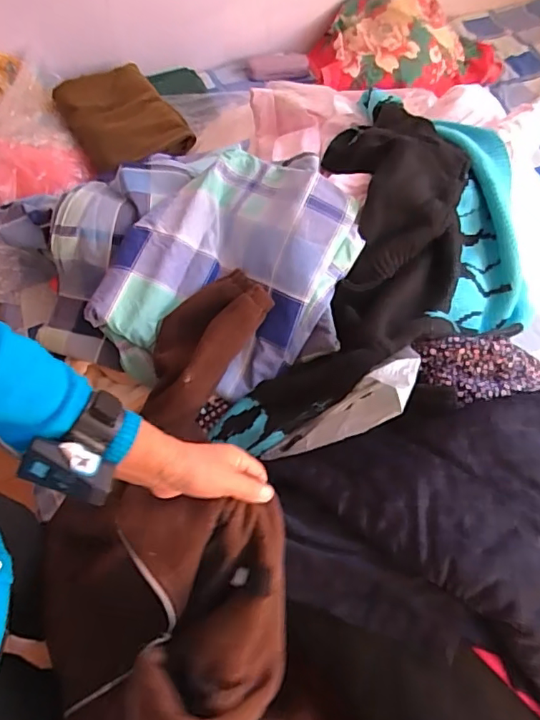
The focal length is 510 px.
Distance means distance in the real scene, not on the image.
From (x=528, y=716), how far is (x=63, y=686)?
0.513 m

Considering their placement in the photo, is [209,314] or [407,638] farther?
[209,314]

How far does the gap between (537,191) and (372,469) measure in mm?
741

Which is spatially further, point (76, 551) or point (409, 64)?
point (409, 64)

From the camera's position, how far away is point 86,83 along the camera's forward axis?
110.6cm

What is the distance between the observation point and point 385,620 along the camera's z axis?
57.3 cm

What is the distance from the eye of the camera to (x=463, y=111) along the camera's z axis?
0.922 meters

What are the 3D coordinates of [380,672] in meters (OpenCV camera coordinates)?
(0.116, 0.330, 0.576)

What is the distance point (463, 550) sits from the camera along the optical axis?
558 mm

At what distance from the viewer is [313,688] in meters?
0.605

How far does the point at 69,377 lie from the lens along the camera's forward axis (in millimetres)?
425

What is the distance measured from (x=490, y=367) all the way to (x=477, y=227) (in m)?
0.253

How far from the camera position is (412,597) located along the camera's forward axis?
56.7 cm

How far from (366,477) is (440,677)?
8.12 inches

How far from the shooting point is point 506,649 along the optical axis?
538mm

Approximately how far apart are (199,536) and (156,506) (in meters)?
0.050

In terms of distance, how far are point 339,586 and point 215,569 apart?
0.504ft

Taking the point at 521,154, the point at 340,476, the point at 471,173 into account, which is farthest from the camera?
the point at 521,154

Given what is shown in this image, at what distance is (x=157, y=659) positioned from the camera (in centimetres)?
49.5

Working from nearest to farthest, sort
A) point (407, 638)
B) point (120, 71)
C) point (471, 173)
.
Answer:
point (407, 638), point (471, 173), point (120, 71)

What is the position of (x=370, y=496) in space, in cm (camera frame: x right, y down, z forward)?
(11.5, 15.7, 61.4)

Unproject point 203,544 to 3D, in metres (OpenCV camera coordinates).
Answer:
(-0.064, 0.172, 0.492)

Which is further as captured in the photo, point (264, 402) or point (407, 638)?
point (264, 402)
